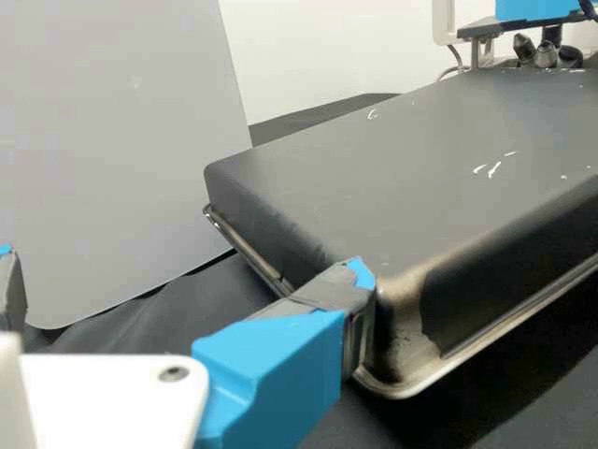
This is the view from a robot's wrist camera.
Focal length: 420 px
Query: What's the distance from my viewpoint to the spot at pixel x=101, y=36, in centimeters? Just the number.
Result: 33.3
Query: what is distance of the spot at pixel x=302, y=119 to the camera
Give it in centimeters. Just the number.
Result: 128.6
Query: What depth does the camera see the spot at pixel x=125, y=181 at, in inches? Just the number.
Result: 14.5
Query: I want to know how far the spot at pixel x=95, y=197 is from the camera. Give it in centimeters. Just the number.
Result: 35.8
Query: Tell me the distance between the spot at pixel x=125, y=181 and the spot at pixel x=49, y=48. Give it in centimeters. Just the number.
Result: 11.2
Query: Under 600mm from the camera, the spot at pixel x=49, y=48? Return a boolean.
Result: True
